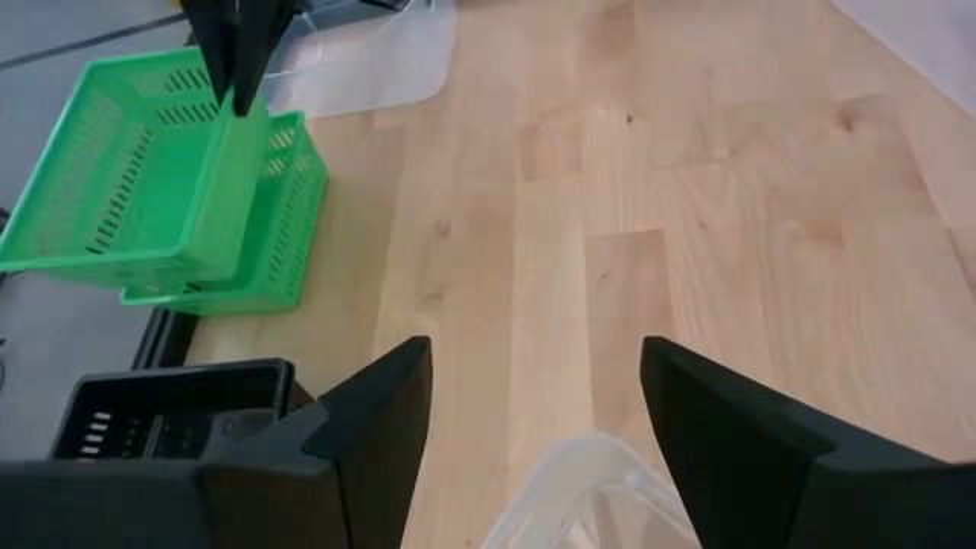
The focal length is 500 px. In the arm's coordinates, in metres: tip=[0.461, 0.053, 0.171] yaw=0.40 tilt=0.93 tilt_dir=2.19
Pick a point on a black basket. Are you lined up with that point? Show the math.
Black basket: at (150, 414)
Spot straight below the gripper: (606, 484)
Offset right in the picture ≈ -0.292 m
Offset up in the picture ≈ 0.053 m
Picture right, in the arm's axes = (cos(yaw), sin(yaw)) = (cos(0.40), sin(0.40)) = (0.921, 0.389)
Picture up, in the arm's axes = (-sin(yaw), cos(yaw)) = (-0.389, 0.921)
Move = offset right · picture right + offset up · picture up = -0.292 · (0.921, 0.389) + 0.053 · (-0.389, 0.921) = (-0.290, -0.065) m
New position = tip + move = (0.461, 0.053) + (-0.290, -0.065) = (0.171, -0.012) m
Length of the move = √((-0.290)² + (-0.065)²) = 0.297 m
Lined up (within 0.02 m)? 0.297 ≥ 0.02, so no
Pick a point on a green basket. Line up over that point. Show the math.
Green basket: at (130, 218)
Spot straight below the gripper: (606, 484)
Offset right in the picture ≈ -0.301 m
Offset up in the picture ≈ 0.175 m
Picture right, in the arm's axes = (cos(yaw), sin(yaw)) = (cos(0.40), sin(0.40)) = (0.921, 0.389)
Picture up, in the arm's axes = (-sin(yaw), cos(yaw)) = (-0.389, 0.921)
Move = offset right · picture right + offset up · picture up = -0.301 · (0.921, 0.389) + 0.175 · (-0.389, 0.921) = (-0.345, 0.044) m
New position = tip + move = (0.461, 0.053) + (-0.345, 0.044) = (0.116, 0.097) m
Length of the move = √((-0.345)² + 0.044²) = 0.348 m
Lined up before moving (within 0.02 m)? 0.348 ≥ 0.02, so no
